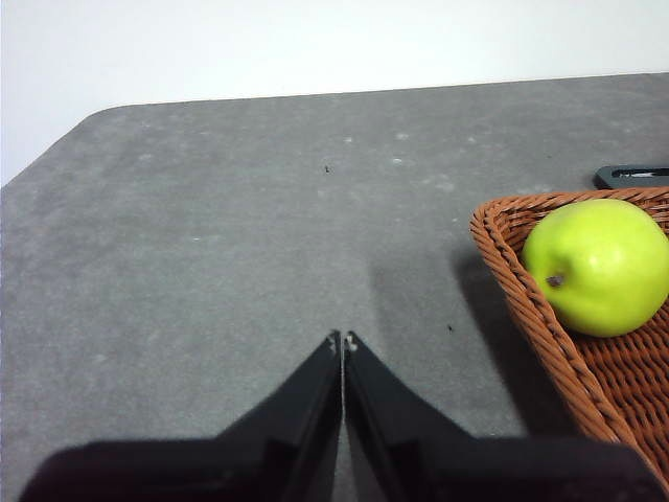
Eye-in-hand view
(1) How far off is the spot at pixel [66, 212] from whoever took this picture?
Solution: roughly 44.2 centimetres
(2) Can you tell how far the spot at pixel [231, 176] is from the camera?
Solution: roughly 49.4 centimetres
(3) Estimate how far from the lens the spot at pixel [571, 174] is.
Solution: roughly 47.1 centimetres
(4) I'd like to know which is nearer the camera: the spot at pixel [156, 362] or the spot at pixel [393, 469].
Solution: the spot at pixel [393, 469]
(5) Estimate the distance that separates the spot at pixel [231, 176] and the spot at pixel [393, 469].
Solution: roughly 45.5 centimetres
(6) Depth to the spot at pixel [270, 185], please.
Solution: roughly 47.4 centimetres
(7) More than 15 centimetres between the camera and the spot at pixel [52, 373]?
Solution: yes
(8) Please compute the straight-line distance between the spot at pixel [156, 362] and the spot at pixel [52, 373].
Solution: roughly 5.9 centimetres
